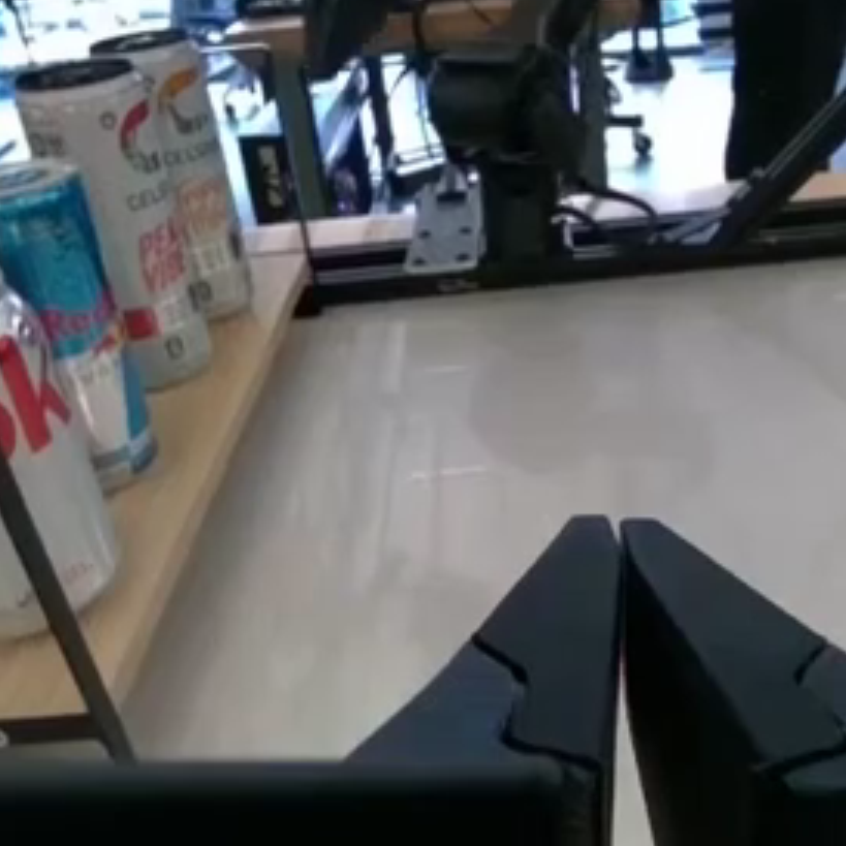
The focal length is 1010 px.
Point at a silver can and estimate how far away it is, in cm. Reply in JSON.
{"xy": [82, 100], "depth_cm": 43.4}
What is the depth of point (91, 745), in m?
0.343
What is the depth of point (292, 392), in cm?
59.8
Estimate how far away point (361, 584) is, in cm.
44.0
